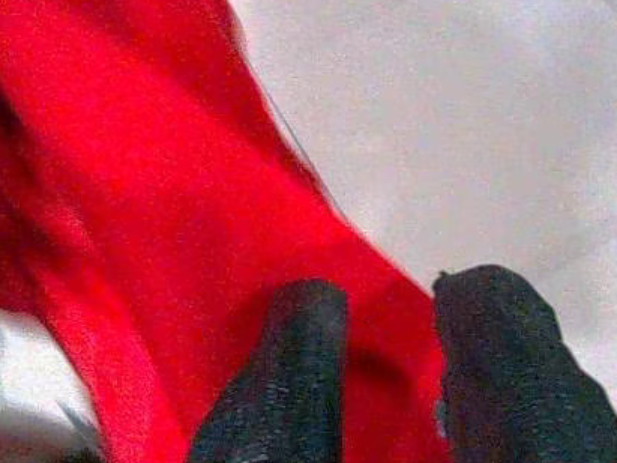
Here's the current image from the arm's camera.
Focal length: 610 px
The distance between the lens and the red cloth at (167, 244) is ten centimetres.
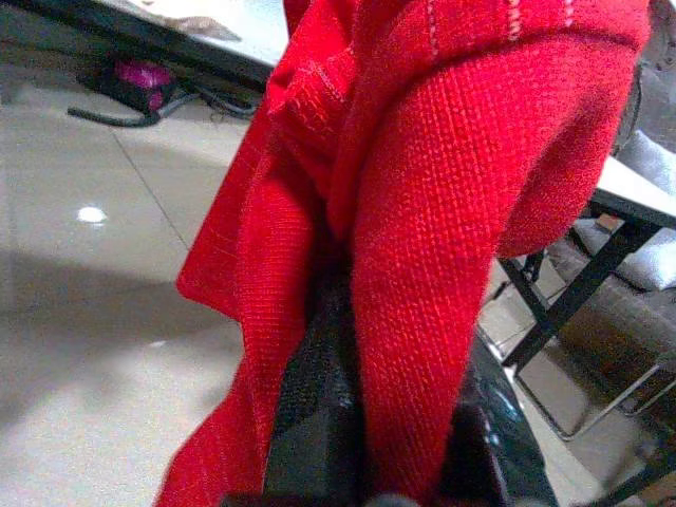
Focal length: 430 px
The distance between the lens and the red knit at (444, 211) is five centimetres.
